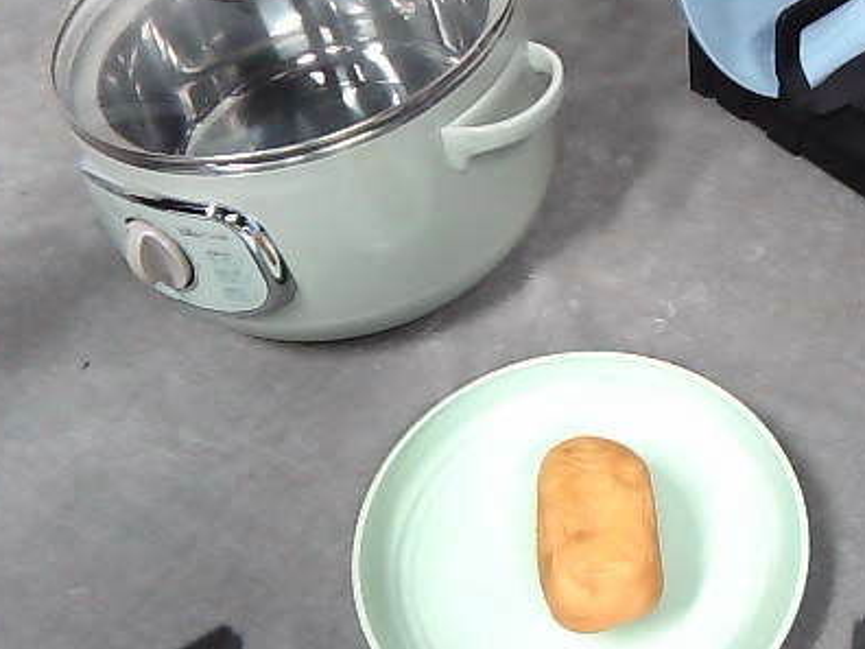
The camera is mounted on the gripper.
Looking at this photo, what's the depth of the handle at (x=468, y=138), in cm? 45.3 cm
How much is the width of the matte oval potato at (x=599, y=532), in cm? 4.8 cm
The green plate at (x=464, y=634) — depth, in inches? 16.9 in
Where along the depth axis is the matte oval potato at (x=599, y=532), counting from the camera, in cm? 39.7 cm
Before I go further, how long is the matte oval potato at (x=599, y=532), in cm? 8.3 cm
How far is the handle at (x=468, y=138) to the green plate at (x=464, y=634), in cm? 22.4 cm
